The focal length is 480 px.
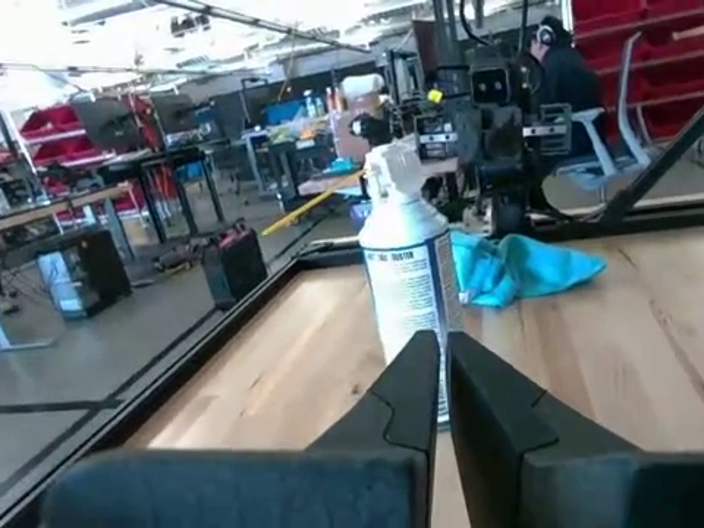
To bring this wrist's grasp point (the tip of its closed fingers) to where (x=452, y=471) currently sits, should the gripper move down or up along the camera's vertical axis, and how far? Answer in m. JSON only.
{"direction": "down", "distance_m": 0.132}

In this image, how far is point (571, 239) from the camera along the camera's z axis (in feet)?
2.31

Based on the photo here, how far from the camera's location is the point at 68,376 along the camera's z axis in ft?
8.97

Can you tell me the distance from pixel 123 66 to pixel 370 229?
5.29 metres

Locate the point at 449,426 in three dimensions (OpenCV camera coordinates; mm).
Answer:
(19, 31, 90)

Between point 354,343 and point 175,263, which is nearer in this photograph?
point 354,343

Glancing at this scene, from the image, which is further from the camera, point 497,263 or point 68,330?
point 68,330

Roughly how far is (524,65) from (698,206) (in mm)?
368

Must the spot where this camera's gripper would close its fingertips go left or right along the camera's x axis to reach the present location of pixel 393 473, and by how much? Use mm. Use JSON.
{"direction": "left", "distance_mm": 18}

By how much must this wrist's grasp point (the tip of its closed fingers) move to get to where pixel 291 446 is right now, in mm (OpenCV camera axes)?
(-72, 136, 303)

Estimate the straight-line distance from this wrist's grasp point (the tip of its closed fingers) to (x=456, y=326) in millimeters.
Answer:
265

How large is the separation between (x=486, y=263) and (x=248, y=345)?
32.3 cm

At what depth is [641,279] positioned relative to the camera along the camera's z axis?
0.55 meters

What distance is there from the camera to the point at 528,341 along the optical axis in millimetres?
479

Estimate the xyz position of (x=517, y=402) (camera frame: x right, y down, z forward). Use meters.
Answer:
(0.024, 0.020, 0.068)

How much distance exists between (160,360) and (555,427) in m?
2.86

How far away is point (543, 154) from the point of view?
56.7 centimetres

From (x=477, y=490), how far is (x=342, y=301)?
0.63 m

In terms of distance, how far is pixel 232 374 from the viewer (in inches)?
22.15

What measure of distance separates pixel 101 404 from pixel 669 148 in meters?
2.50

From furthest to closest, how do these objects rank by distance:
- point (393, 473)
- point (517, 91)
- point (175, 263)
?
point (175, 263), point (517, 91), point (393, 473)

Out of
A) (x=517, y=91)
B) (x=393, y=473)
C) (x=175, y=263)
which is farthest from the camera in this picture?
(x=175, y=263)

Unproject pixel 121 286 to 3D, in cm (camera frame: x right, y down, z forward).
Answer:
(-176.6, 17.6, 383.5)

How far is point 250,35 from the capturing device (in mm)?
4905

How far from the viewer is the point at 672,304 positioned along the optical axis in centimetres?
47.5

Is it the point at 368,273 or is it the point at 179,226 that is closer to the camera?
the point at 368,273

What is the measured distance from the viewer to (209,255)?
317.9 cm
